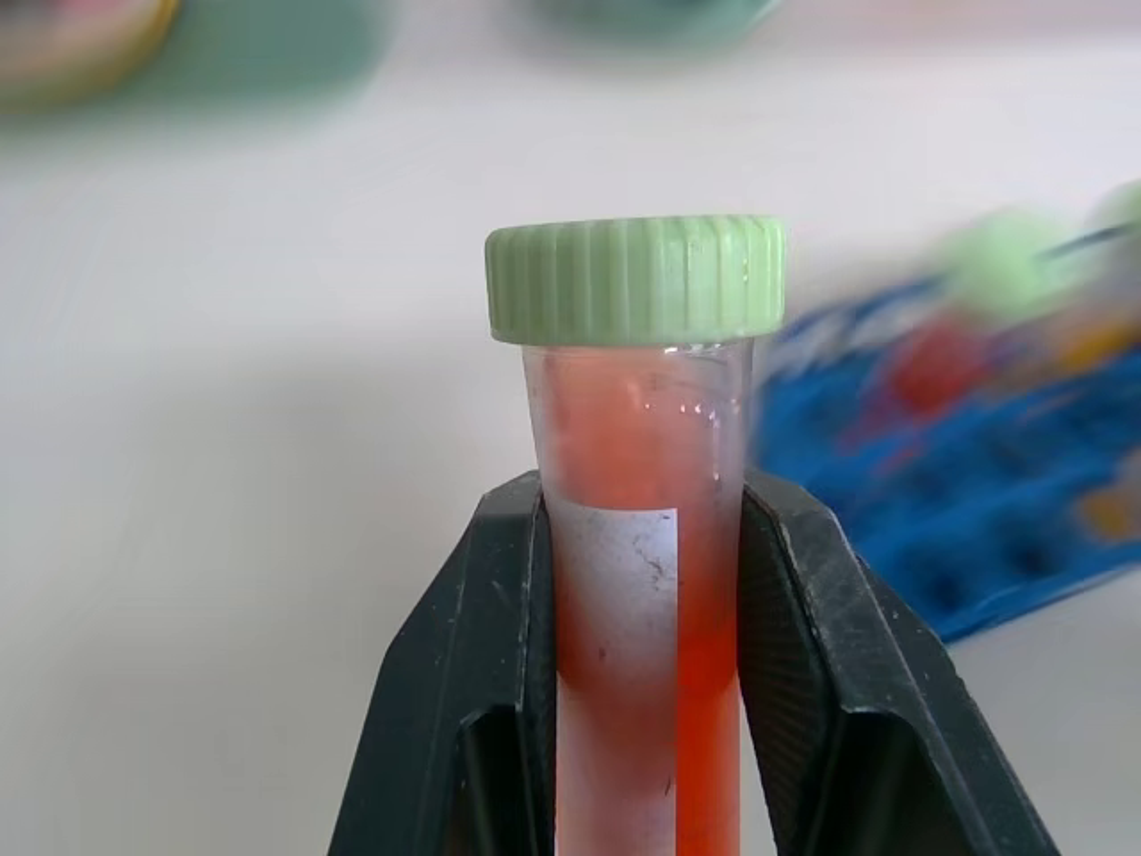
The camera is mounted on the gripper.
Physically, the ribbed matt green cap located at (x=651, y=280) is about 1.2 inches in length.
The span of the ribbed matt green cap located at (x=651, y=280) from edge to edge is 0.5 inches.
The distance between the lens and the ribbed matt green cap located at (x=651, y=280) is 2.6 inches.
